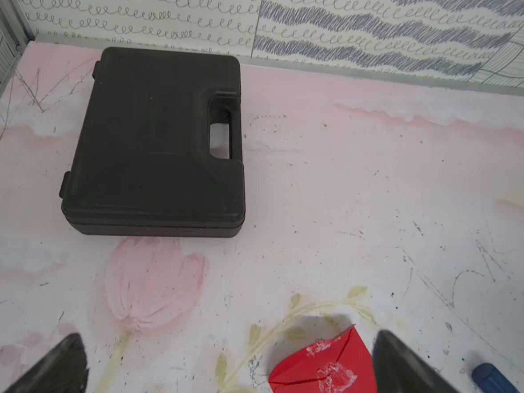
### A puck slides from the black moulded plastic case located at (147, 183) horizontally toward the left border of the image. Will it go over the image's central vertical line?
No

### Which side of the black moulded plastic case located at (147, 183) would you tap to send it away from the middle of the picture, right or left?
Right

